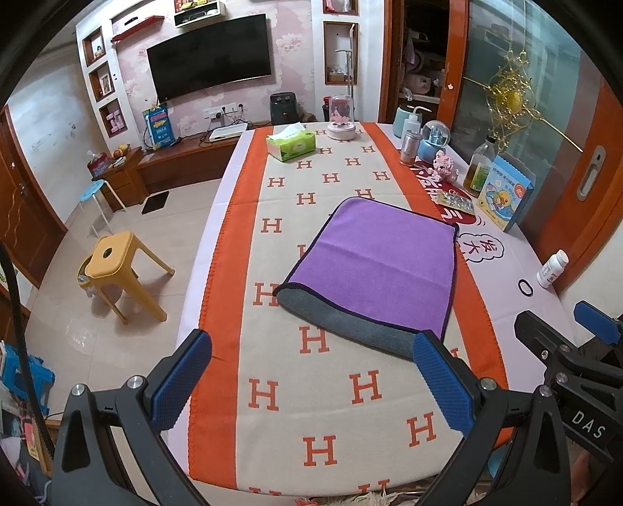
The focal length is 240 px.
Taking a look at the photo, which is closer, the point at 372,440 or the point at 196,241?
the point at 372,440

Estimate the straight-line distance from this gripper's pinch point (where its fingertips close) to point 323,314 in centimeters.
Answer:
24.8

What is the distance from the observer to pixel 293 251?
47.2 cm

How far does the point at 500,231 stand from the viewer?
49.8 cm

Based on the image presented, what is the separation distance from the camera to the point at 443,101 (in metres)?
0.771

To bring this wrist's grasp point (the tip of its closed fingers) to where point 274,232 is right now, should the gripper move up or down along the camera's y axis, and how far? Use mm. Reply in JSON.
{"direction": "up", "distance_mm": 101}

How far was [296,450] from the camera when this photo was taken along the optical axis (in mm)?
255

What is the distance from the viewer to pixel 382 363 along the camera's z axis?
330 mm

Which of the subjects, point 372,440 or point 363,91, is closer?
point 372,440

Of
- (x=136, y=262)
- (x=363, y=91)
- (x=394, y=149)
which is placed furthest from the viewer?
(x=363, y=91)

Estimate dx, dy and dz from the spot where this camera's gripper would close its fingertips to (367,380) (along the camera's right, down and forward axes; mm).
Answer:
(84, 137, 186)

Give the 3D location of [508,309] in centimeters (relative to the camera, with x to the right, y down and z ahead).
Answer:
(41.1, 9.5, 36.2)

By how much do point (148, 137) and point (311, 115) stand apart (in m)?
1.676

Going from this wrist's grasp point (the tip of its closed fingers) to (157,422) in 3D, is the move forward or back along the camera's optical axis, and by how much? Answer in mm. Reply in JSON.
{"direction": "back", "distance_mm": 76}

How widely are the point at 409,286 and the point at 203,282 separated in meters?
0.388

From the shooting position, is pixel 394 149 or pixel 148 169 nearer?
pixel 394 149

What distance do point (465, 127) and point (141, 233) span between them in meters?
2.277

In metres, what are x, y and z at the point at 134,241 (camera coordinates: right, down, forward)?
(-0.919, -0.114, 1.008)

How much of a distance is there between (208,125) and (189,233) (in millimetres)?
1164

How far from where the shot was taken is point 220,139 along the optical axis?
172.2 cm

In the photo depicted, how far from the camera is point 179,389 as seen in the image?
74mm

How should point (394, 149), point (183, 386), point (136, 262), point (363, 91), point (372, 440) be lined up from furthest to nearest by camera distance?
point (363, 91) > point (136, 262) > point (394, 149) > point (372, 440) > point (183, 386)

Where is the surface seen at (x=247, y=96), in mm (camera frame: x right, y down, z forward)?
(-567, -1518, 1738)

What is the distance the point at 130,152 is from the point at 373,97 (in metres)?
2.361

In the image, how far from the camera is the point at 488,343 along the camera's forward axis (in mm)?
326

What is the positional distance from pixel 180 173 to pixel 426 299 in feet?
7.325

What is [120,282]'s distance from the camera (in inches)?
35.37
